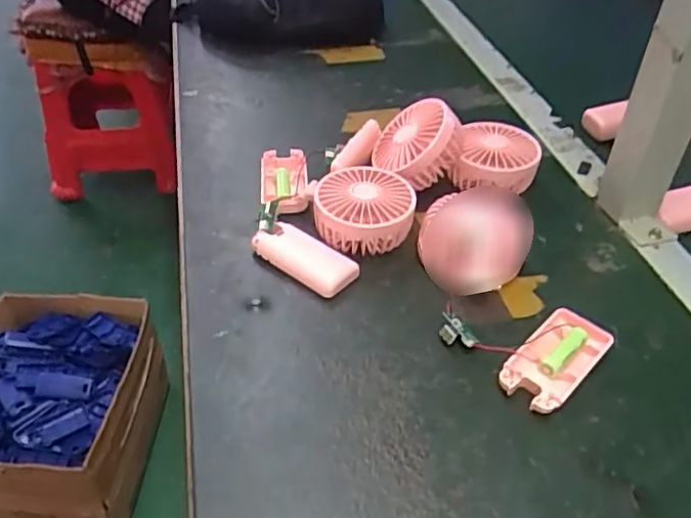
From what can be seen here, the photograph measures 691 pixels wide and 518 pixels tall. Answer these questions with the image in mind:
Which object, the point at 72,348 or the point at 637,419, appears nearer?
the point at 637,419

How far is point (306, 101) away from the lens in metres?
0.804

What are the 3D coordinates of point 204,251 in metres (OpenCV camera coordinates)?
(-0.125, -0.007, 0.542)

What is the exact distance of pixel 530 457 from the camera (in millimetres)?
408

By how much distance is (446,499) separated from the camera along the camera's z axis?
38.4 cm

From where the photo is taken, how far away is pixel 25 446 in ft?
3.120

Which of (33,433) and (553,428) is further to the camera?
(33,433)

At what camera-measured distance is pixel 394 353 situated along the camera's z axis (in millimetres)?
464

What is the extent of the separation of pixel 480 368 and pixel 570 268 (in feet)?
0.500

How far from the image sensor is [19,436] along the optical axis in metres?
0.960

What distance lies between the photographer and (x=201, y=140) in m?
0.668

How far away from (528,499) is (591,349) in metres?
0.133

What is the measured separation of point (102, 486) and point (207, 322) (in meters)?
0.564

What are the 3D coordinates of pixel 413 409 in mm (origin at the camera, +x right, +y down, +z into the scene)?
(46, 103, 430)

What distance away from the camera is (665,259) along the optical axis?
22.39 inches

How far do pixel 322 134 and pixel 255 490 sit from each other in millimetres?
535

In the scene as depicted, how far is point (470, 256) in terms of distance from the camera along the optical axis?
510 millimetres

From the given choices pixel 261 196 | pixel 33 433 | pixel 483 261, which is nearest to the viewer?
pixel 483 261

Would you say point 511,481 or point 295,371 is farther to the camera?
point 295,371

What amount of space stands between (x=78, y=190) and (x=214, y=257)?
139.1 cm

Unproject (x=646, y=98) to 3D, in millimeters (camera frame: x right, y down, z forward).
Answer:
(251, -134, 540)

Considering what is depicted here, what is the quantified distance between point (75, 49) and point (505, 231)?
134.1 cm

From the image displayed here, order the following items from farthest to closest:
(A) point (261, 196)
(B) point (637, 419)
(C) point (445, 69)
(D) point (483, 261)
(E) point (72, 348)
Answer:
(E) point (72, 348)
(C) point (445, 69)
(A) point (261, 196)
(D) point (483, 261)
(B) point (637, 419)
